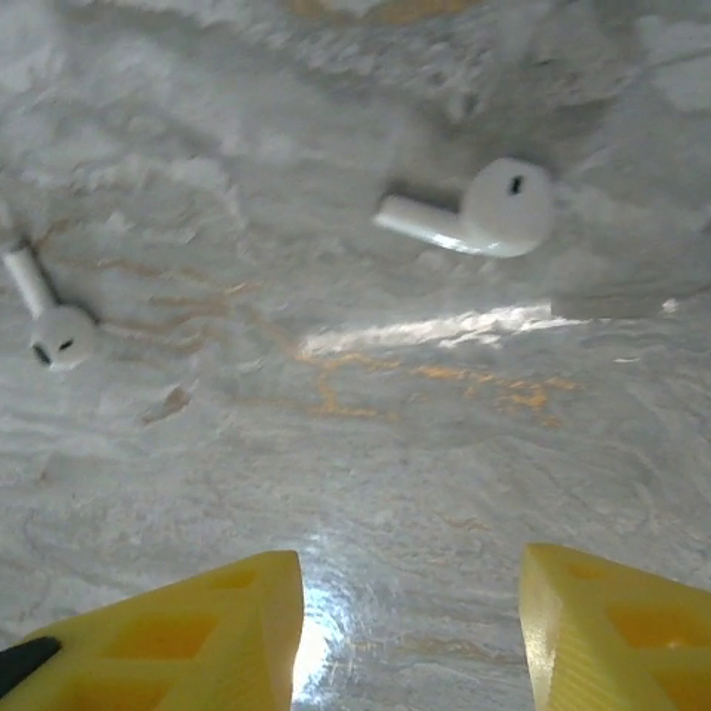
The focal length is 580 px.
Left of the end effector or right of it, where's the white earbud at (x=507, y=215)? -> Right
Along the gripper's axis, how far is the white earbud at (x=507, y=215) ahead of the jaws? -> 0.031 metres
